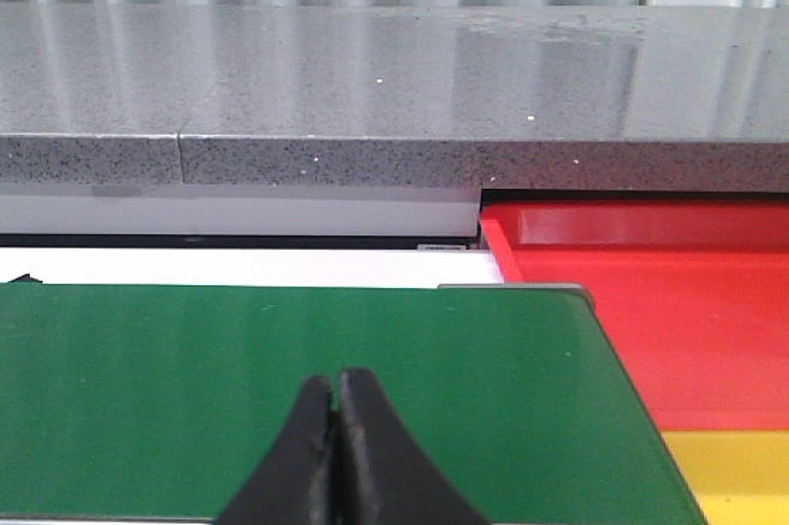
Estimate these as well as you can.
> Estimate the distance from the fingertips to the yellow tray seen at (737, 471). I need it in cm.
28.9
